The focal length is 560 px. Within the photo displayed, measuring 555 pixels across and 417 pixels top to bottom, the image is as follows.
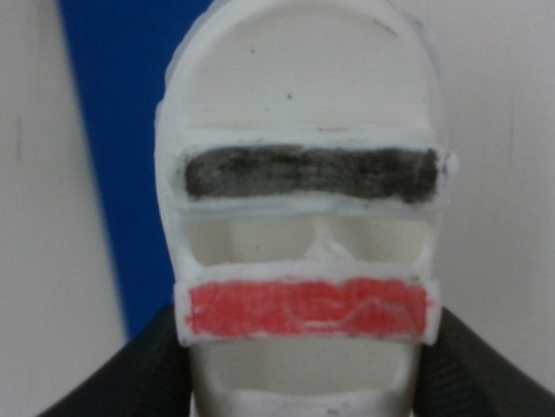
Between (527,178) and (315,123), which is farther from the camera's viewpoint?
(527,178)

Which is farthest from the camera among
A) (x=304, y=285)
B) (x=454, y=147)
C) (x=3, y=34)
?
(x=454, y=147)

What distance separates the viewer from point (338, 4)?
89 mm

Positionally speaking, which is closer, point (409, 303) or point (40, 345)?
point (409, 303)

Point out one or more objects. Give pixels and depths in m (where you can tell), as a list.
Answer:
- dark blue mat (118, 142)
- shoe (302, 167): 0.087 m

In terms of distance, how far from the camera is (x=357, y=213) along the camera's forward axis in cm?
9.0

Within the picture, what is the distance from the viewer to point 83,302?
0.198 metres

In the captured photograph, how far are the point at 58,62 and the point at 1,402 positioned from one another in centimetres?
12.2

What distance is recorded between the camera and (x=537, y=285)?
22.4 cm

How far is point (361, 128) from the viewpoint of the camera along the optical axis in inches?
3.55

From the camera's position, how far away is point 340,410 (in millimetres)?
93

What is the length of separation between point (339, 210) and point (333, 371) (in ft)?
0.088

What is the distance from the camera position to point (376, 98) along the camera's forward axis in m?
0.091

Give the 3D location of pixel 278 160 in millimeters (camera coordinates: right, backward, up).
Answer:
(0, -87, 8)

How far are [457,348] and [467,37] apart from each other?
135mm

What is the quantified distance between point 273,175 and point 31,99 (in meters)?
0.129

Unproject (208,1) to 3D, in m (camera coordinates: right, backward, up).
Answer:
(-0.023, -0.185, 0.068)

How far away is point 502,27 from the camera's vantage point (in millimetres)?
198
